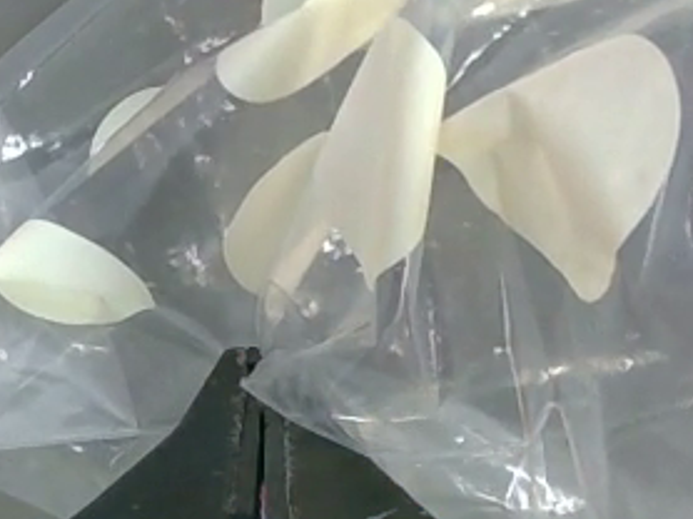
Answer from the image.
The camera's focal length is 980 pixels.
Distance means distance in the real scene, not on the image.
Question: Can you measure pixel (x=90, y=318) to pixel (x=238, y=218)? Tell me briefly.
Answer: The distance separating pixel (x=90, y=318) and pixel (x=238, y=218) is roughly 1.2 inches.

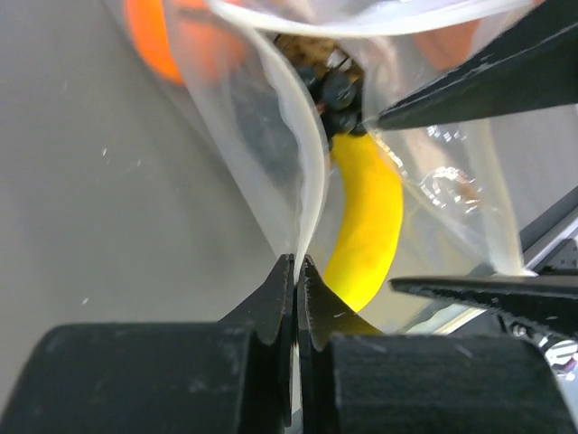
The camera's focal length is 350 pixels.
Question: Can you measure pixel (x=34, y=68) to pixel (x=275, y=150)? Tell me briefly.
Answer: The distance separating pixel (x=34, y=68) and pixel (x=275, y=150) is roughly 6.1 inches.

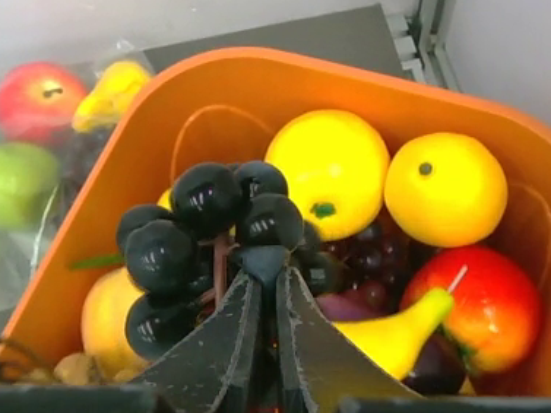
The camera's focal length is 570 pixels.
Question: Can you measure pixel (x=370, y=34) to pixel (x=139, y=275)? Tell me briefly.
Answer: The distance separating pixel (x=370, y=34) and pixel (x=139, y=275) is roughly 18.3 inches.

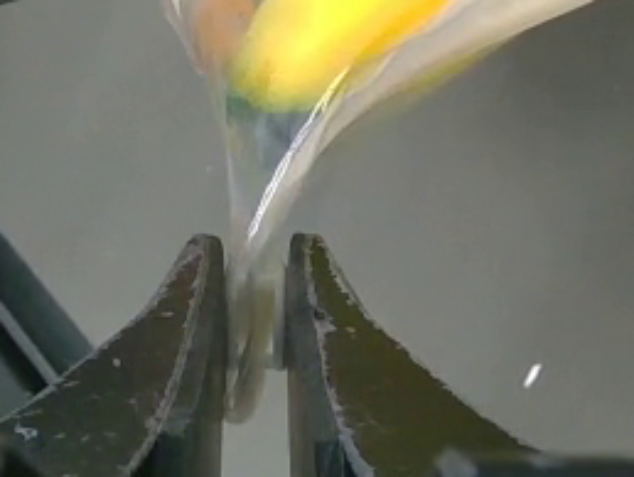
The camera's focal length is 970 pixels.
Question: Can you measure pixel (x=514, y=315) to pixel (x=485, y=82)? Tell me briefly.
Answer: The distance separating pixel (x=514, y=315) and pixel (x=485, y=82) is roughly 2.9 inches.

